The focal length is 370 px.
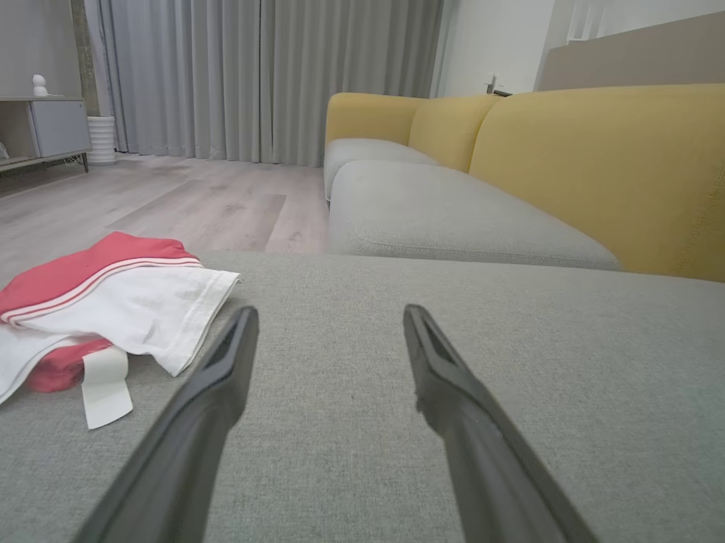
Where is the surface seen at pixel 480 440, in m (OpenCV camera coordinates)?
(0.022, 0.031, 0.068)

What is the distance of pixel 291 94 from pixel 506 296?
11.792 feet

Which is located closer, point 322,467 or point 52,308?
point 322,467

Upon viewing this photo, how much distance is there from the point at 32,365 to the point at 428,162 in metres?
1.891

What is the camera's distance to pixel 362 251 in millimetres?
715

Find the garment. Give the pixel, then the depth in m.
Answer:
(72, 332), 0.229 m

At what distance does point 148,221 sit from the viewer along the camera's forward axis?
1676 mm

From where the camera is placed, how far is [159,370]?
0.796 feet

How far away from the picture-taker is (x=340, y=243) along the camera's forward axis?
785mm

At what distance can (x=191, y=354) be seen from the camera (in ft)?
0.840

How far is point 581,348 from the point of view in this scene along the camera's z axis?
32.1 centimetres

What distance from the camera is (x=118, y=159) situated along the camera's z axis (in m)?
3.095

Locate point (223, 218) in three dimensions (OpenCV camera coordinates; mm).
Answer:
(-707, -273, 1843)

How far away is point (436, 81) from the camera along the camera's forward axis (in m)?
3.423

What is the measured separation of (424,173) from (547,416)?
47.40 inches

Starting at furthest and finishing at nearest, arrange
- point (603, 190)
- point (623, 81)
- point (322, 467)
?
point (623, 81)
point (603, 190)
point (322, 467)

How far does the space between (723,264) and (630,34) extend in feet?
3.338

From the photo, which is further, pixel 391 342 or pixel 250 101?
pixel 250 101
